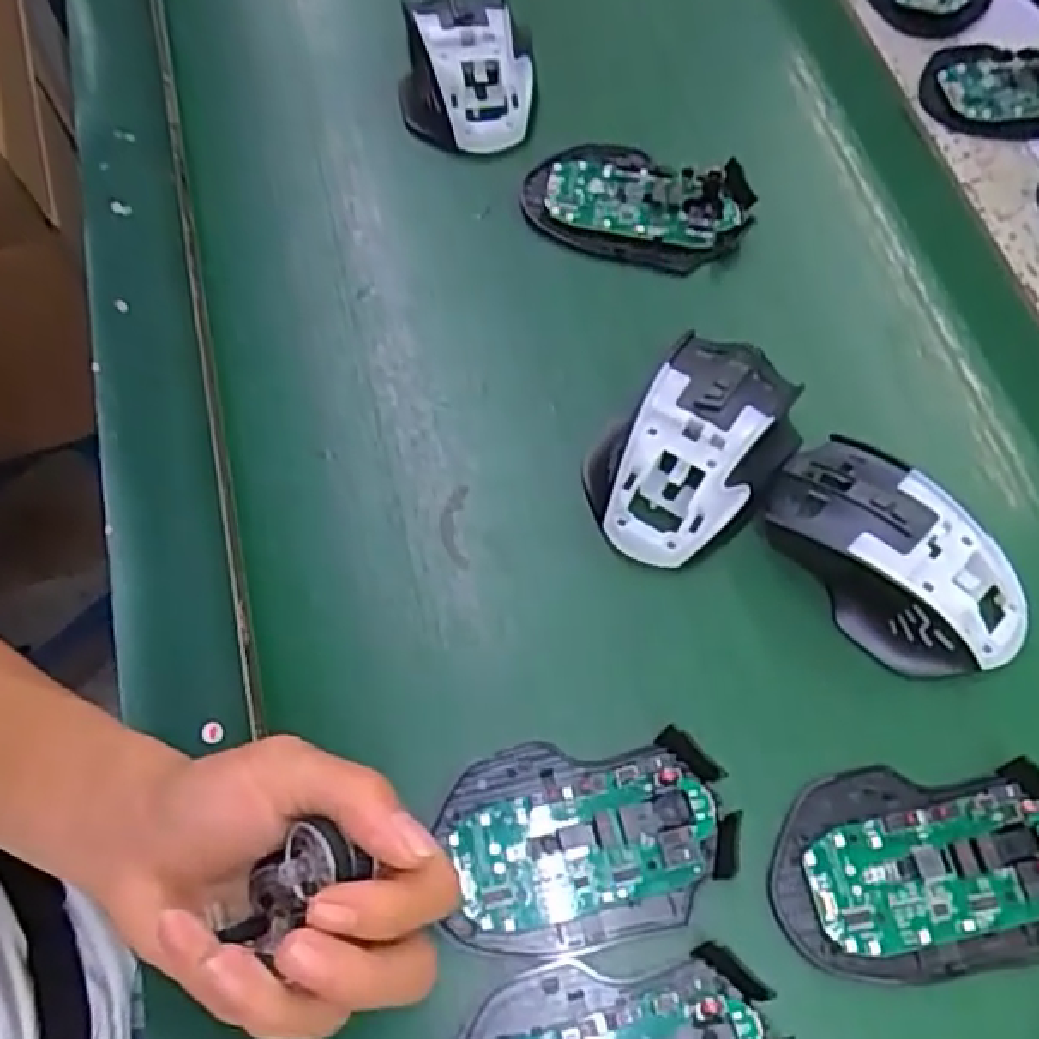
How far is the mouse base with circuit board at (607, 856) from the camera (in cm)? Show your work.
Edges: (434, 833), (739, 833)
Real size ≈ 11.3 cm
Apparent size = 739 - 434 = 305 px
Focal length ≈ 970 px
Depth = focal length · real size / apparent size = 970 · 11.3 / 305 = 35.9 cm
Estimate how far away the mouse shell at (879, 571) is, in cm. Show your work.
Edges: (798, 451), (1001, 668)
Real size ≈ 12.4 cm
Apparent size = √((1001 - 798)² + (668 - 451)²) = 297 px
Depth = focal length · real size / apparent size = 970 · 12.4 / 297 = 40.5 cm
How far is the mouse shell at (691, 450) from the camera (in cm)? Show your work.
Edges: (768, 359), (618, 553)
Real size ≈ 10.7 cm
Apparent size = √((768 - 618)² + (553 - 359)²) = 245 px
Depth = focal length · real size / apparent size = 970 · 10.7 / 245 = 42.4 cm
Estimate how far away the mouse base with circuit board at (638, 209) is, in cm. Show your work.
Edges: (520, 195), (753, 222)
Real size ≈ 12.1 cm
Apparent size = √((753 - 520)² + (222 - 195)²) = 235 px
Depth = focal length · real size / apparent size = 970 · 12.1 / 235 = 49.9 cm
